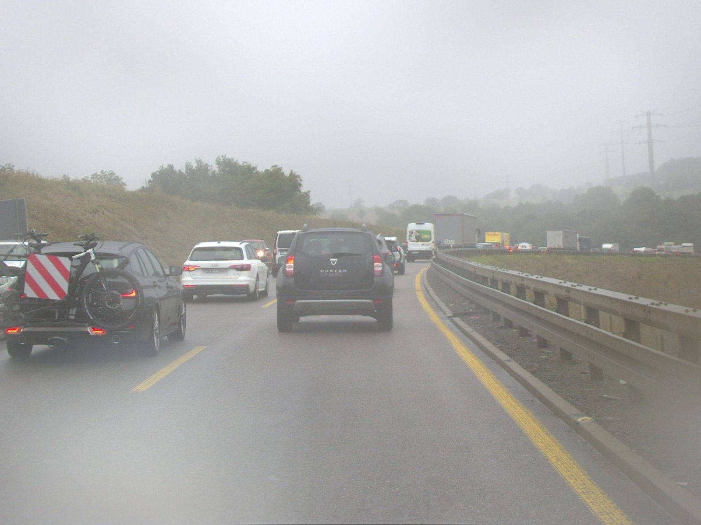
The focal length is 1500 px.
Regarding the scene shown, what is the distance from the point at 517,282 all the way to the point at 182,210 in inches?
262

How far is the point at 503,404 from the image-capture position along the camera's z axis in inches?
513

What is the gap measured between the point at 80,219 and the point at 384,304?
6.63 metres

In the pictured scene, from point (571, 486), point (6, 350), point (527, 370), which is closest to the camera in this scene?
point (571, 486)

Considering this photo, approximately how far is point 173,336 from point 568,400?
19.1 ft

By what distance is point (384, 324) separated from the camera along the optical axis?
73.5ft

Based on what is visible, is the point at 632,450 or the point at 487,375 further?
the point at 487,375

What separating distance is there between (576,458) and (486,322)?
13695mm

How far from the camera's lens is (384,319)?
880 inches

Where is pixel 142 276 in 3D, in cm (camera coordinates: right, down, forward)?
(-236, 15, 1696)

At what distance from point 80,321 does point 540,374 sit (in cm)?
519

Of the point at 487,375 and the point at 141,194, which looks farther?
the point at 141,194

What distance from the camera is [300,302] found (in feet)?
73.4

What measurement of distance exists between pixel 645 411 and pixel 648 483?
3117 millimetres

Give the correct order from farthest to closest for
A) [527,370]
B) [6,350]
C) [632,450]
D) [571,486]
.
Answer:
[6,350], [527,370], [632,450], [571,486]

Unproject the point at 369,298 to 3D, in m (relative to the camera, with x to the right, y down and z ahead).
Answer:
(0.28, 0.52, 22.25)

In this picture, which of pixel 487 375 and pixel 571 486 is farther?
pixel 487 375

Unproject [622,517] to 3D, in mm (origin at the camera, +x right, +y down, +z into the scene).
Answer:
(1418, 1323, 7833)

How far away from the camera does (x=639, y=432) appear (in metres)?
10.7

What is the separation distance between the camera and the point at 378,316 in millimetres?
22532

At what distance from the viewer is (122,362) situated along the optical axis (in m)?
17.1

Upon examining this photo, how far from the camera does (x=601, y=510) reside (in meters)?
8.23

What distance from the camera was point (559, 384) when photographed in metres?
13.9
